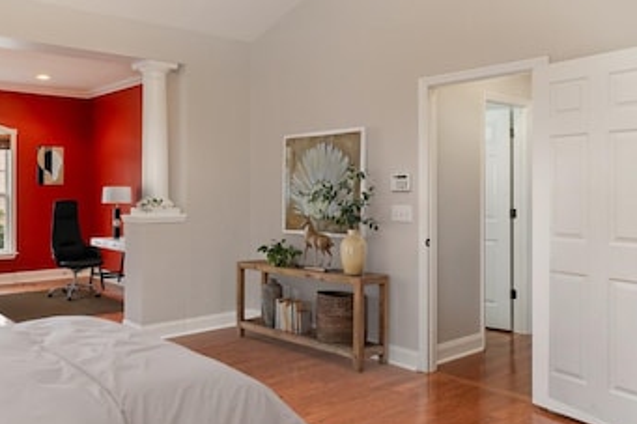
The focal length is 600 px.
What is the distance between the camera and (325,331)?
15.1 ft

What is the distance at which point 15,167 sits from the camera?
7.63m

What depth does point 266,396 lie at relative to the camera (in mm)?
2376

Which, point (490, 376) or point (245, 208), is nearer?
point (490, 376)

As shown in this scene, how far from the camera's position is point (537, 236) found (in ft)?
12.7

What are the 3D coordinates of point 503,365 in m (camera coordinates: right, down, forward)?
(1.34, 1.14, 4.73)

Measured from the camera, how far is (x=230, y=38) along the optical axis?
18.3ft

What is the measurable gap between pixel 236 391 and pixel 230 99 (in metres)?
3.82

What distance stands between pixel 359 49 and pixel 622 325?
105 inches

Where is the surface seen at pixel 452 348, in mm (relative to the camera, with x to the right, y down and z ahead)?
(1010, 1060, 4861)

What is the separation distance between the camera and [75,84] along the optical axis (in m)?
7.80

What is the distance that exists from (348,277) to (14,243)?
5.46 m

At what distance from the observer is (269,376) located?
4.13 meters

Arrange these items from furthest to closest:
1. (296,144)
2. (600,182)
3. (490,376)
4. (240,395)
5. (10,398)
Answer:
(296,144)
(490,376)
(600,182)
(240,395)
(10,398)

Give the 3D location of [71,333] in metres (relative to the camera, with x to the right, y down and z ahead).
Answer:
(-1.13, 0.56, 2.58)

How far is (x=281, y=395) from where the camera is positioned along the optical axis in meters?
3.77

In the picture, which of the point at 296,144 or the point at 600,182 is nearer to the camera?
the point at 600,182

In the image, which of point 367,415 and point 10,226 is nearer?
point 367,415

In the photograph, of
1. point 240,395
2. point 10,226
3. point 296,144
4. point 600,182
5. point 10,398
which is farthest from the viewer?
point 10,226

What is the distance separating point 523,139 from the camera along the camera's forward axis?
576 cm

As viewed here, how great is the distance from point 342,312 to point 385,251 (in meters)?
0.57

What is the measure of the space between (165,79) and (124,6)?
0.78m

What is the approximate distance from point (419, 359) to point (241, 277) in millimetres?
1636
